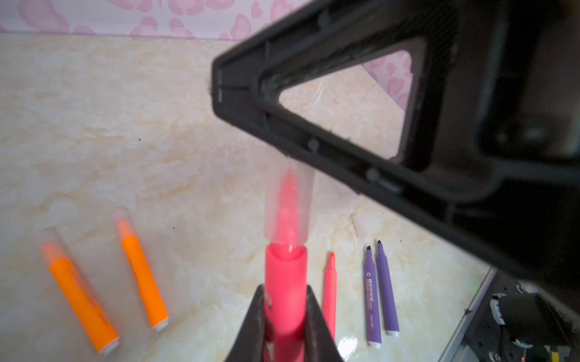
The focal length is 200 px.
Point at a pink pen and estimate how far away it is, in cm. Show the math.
Location: (285, 258)
Endpoints: (265, 257), (307, 259)
Size in pixels = sqrt((307 - 265)^2 + (259 - 257)^2) = 42 px
Real size: about 1.4 cm
Depth = focal length * real size / size in pixels = 200 * 1.4 / 42 = 6.7 cm
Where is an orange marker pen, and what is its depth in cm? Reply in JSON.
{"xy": [97, 326], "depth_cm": 18.6}
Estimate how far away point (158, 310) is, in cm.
20.5
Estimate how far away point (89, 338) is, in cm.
18.9
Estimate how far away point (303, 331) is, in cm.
6.7
